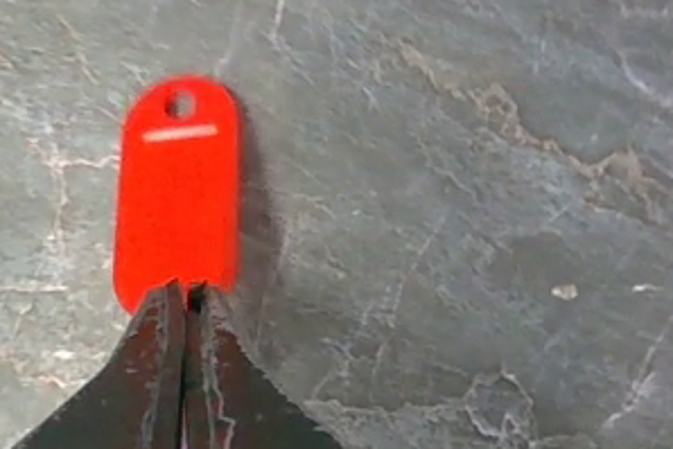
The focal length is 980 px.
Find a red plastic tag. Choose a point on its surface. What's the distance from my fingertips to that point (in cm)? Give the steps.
Where the fingertips would meet: pixel (185, 307), depth ≈ 15.0 cm
Red plastic tag: pixel (177, 206), depth ≈ 16.6 cm
Ahead = object depth - fingertip depth = 16.6 - 15.0 = 1.6 cm
Right of the fingertips ≈ -0.2 cm
Down from the fingertips ≈ -1.5 cm
Distance = √(ahead² + right² + down²) = √(1.6² + (-0.2)² + (-1.5)²) = 2.2 cm
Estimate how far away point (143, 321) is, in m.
0.127
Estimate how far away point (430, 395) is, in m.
0.167
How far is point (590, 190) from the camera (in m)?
0.162
